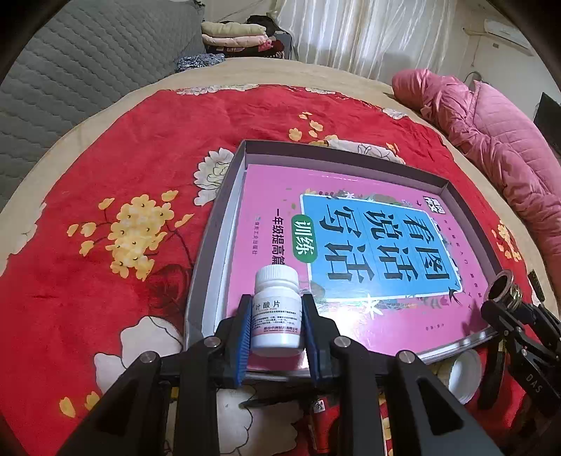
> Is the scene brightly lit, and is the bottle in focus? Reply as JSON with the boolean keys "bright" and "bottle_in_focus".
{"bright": true, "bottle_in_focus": true}
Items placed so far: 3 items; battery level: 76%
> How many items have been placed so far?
So far, 3 items have been placed.
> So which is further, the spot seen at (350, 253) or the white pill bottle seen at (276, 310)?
The spot seen at (350, 253)
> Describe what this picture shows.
A black gripper is at a small white bottle with a blue label, above a shallow grey box with a pink and blue printed inside, resting on a red blanket with white and yellow flowers.
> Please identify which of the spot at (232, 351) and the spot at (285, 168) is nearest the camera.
The spot at (232, 351)
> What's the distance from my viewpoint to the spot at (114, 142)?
24 centimeters
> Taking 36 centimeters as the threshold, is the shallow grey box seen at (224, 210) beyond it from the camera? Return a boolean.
False
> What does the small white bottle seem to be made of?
White plastic
